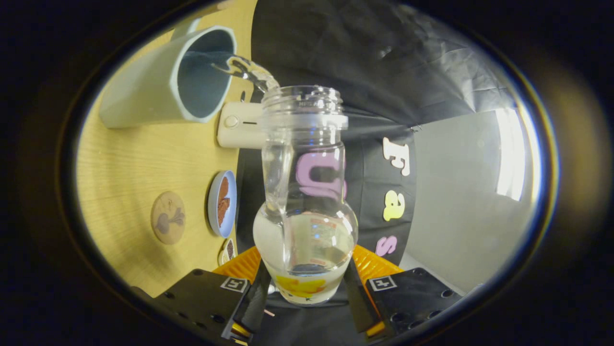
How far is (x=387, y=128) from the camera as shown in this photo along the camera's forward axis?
1212 millimetres

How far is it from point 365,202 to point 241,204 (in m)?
0.780

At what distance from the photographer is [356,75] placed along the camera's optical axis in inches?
24.99

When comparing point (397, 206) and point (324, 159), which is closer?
point (324, 159)

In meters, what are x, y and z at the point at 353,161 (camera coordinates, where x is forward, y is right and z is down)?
(1.024, 0.284, -0.135)

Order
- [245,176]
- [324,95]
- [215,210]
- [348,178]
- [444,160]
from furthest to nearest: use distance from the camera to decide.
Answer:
1. [444,160]
2. [348,178]
3. [245,176]
4. [215,210]
5. [324,95]

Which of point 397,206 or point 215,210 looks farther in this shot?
point 397,206

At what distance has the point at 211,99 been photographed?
10.5 centimetres

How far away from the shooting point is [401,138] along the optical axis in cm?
130.4

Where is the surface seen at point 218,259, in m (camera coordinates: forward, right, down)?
(0.338, -0.265, 0.265)

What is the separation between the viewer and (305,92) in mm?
61

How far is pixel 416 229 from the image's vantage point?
1.606 m

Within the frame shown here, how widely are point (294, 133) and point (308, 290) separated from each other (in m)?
0.114

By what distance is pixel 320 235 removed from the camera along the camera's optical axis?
0.075 metres

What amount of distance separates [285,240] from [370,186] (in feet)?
3.482

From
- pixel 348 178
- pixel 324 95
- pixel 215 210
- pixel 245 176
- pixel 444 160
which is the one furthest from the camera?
pixel 444 160

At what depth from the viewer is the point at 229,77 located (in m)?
0.105

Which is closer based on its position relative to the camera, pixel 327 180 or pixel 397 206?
pixel 327 180

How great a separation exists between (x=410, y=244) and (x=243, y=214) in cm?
207.8

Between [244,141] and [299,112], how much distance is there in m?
0.340

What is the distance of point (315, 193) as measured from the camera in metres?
0.075

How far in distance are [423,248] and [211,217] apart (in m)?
2.278

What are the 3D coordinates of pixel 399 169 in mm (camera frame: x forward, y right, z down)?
(1214, 768, -93)
